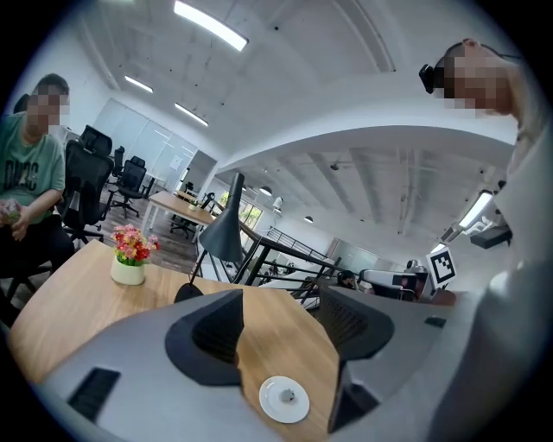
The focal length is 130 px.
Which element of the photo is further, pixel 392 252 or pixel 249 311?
pixel 392 252

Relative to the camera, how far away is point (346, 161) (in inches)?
114.82

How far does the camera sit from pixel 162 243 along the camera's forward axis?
1768mm

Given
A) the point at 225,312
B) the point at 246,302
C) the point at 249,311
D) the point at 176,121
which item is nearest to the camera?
the point at 225,312

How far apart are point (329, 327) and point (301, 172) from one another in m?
5.03

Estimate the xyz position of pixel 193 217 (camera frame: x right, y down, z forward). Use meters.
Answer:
(-1.152, -0.083, 1.601)

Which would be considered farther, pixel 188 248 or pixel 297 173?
pixel 297 173

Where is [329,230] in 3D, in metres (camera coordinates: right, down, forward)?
(2.470, 0.336, 6.032)

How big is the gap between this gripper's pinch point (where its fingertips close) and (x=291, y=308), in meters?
0.80

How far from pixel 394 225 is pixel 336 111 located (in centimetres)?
495.1

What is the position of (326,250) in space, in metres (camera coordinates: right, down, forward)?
(2.317, 1.345, 6.036)

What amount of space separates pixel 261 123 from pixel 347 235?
558.5 centimetres

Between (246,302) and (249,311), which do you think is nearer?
(249,311)

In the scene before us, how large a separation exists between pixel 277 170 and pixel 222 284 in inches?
205.63

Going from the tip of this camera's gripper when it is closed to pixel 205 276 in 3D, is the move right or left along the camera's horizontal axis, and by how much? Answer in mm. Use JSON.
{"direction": "left", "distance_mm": 1010}

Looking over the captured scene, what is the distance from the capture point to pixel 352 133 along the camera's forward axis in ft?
2.89

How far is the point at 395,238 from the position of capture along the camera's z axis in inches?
174.89

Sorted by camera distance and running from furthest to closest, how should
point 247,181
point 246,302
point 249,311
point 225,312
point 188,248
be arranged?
point 247,181, point 188,248, point 246,302, point 249,311, point 225,312

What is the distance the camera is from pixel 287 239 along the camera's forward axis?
22.965ft

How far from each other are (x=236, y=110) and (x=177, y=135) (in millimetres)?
2261

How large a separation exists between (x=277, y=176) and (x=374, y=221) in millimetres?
4698

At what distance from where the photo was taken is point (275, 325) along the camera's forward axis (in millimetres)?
524

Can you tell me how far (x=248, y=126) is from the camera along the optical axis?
3.53m

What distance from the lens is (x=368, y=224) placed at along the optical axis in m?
5.18

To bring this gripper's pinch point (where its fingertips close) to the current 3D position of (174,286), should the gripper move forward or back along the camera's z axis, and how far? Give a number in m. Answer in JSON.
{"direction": "forward", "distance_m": 0.311}

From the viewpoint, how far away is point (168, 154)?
131.30 inches

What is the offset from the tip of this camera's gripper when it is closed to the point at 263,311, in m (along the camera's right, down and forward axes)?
(-0.086, 0.398, 0.481)
